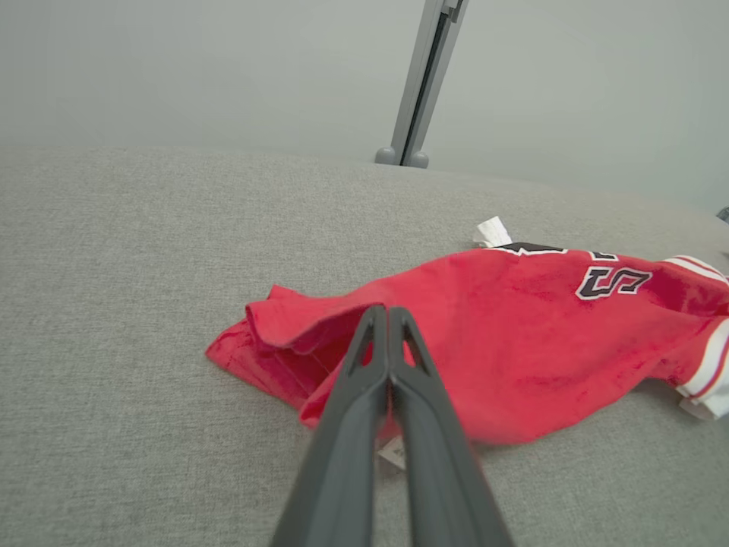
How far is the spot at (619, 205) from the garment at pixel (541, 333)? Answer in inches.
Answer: 14.9 in
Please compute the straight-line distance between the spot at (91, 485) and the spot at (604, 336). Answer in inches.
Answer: 11.9 in
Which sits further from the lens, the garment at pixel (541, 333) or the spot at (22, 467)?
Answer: the garment at pixel (541, 333)
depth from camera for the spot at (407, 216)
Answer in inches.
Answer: 14.1 in
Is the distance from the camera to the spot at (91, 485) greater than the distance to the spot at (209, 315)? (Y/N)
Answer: N
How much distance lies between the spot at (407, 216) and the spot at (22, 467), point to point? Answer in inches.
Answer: 12.1 in
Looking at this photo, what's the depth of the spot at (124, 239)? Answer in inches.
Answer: 11.0 in
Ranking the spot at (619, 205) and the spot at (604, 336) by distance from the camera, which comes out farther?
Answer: the spot at (619, 205)
